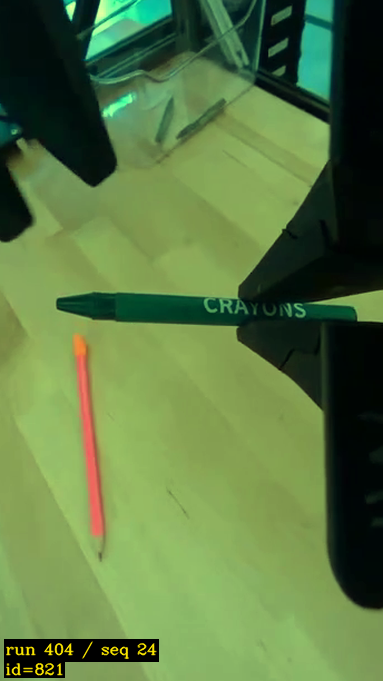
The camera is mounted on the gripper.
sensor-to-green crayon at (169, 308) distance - 10 cm
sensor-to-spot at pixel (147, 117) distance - 49 cm
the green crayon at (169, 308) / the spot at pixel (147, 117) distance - 49 cm
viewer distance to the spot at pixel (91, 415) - 31 cm
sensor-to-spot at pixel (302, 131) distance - 43 cm
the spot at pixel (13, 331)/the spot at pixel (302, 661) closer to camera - the spot at pixel (302, 661)
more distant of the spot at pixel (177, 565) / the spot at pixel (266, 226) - the spot at pixel (266, 226)
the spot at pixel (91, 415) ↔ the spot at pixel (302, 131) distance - 41 cm
